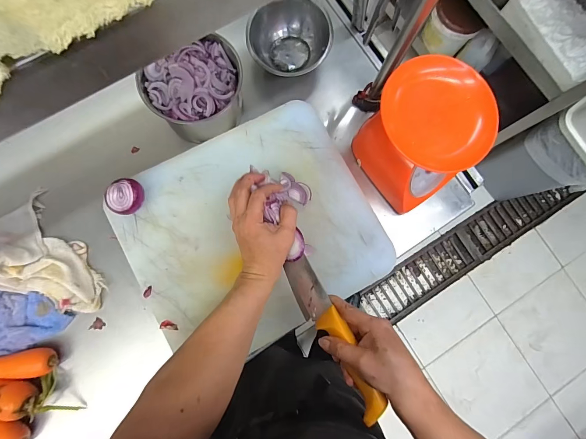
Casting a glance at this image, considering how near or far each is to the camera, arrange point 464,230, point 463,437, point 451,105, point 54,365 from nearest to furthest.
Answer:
point 463,437 → point 451,105 → point 54,365 → point 464,230

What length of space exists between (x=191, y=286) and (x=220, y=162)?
0.208 m

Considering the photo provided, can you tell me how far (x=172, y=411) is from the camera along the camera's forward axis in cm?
32.2

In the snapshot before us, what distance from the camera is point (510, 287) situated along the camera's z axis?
1434 mm

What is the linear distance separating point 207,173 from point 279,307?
0.831 feet

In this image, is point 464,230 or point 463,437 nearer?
point 463,437

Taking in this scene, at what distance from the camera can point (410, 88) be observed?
415mm

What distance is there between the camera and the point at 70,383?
19.56 inches

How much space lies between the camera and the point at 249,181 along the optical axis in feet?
1.447

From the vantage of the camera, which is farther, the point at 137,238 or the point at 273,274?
the point at 137,238

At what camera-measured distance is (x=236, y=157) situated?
1.746ft

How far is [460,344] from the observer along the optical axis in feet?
4.585

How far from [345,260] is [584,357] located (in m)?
1.641

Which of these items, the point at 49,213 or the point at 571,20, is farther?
the point at 571,20

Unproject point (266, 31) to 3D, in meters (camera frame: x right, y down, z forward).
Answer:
(-0.047, -0.337, 0.563)

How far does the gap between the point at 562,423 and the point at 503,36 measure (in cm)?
161.8

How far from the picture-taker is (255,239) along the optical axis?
40.5 centimetres

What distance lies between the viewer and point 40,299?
492 millimetres

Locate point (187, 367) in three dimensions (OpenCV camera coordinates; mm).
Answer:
(-118, 166, 353)

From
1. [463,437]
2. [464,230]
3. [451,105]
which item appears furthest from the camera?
[464,230]

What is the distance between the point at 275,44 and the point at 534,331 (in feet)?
5.352

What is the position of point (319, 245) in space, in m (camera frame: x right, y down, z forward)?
(0.045, 0.043, 0.521)

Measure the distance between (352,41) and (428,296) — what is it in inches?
45.88
